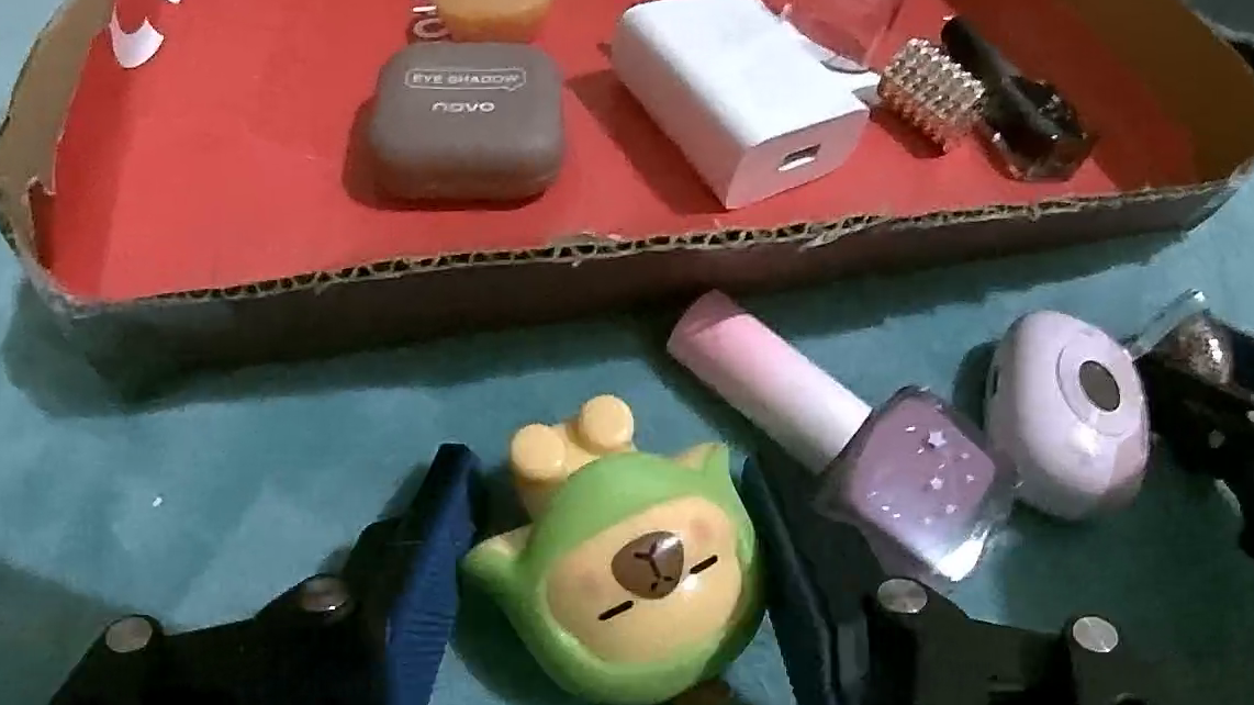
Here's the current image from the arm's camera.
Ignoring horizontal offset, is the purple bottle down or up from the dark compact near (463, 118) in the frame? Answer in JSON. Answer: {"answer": "down"}
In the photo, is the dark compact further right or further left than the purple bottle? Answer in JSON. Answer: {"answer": "left"}
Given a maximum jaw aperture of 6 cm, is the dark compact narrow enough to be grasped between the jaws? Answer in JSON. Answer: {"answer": true}
